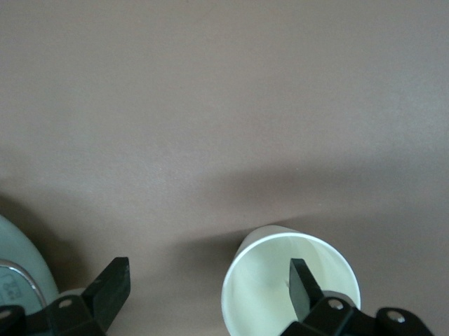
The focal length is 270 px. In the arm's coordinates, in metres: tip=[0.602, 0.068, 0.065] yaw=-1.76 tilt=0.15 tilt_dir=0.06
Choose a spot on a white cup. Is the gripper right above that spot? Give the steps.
White cup: at (256, 304)
Spot straight below the gripper: (218, 247)
Error right in the picture ≈ 0.031 m
Error up in the picture ≈ -0.040 m
Picture right, in the arm's axes = (cos(yaw), sin(yaw)) = (cos(-1.76), sin(-1.76)) = (-0.188, -0.982)
Picture up, in the arm's axes = (-sin(yaw), cos(yaw)) = (0.982, -0.188)
Move = error right * picture right + error up * picture up = 0.031 * (-0.188, -0.982) + (-0.040) * (0.982, -0.188) = (-0.045, -0.023) m
Target = tip + move = (0.602, 0.068) + (-0.045, -0.023) = (0.557, 0.045) m
Length of the move = sqrt((-0.045)^2 + (-0.023)^2) = 0.051 m
Lined up (within 0.02 m)? 0.051 >= 0.02, so no
